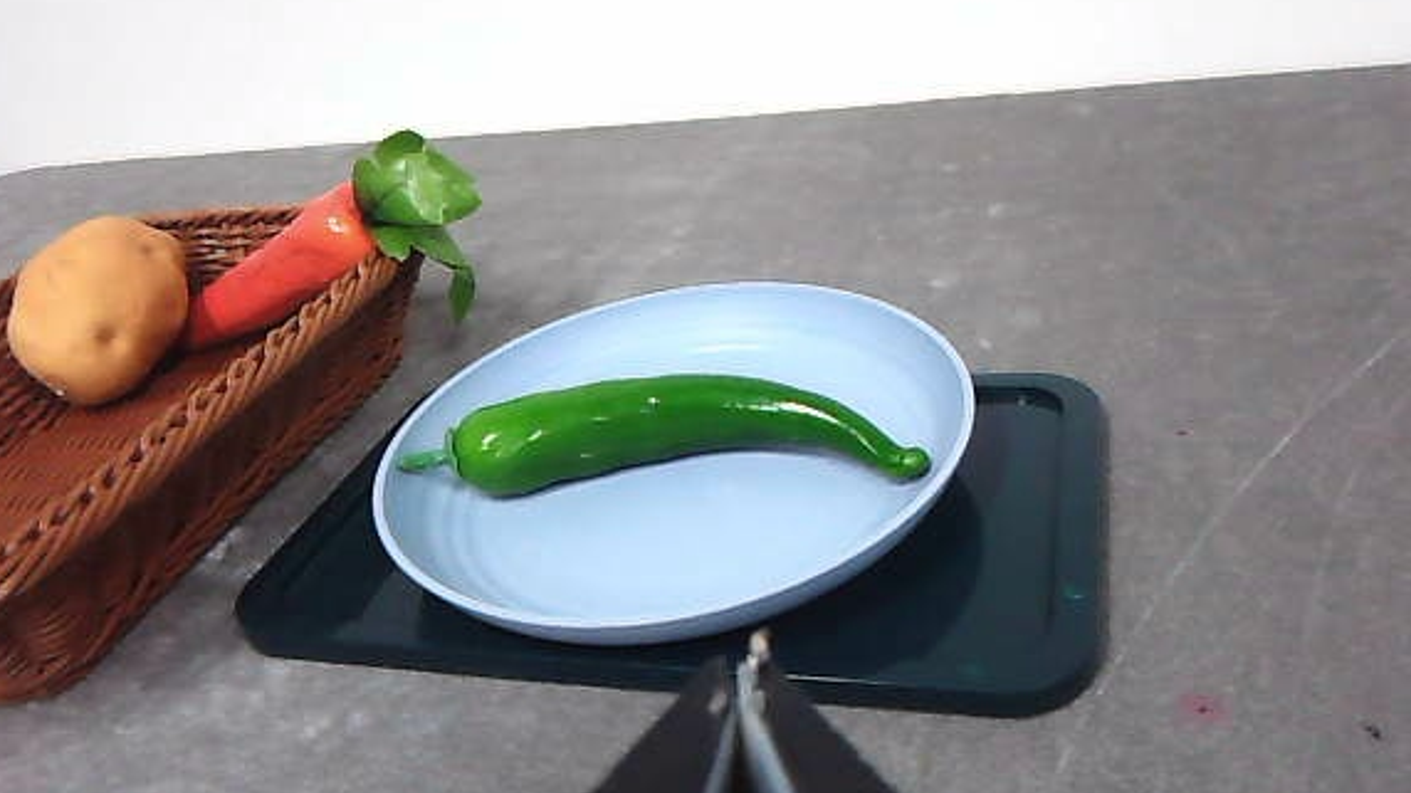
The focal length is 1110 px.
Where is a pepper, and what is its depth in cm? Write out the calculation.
Position in the image: (658, 426)
Edge pixels: (444, 443), (874, 424)
Size in pixels = sqrt((874 - 444)**2 + (443 - 424)**2) = 430 px
Actual size ~ 14.5 cm
Depth = focal length * actual size / size in pixels = 1110 * 14.5 / 430 = 37.4 cm
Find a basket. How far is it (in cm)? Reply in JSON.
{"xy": [102, 505], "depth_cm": 31.9}
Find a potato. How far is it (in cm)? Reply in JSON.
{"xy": [100, 305], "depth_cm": 45.3}
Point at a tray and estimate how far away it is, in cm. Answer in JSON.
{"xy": [1016, 601], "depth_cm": 31.2}
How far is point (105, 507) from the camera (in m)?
0.320
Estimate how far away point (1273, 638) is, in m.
0.291
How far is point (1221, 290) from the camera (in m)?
0.448
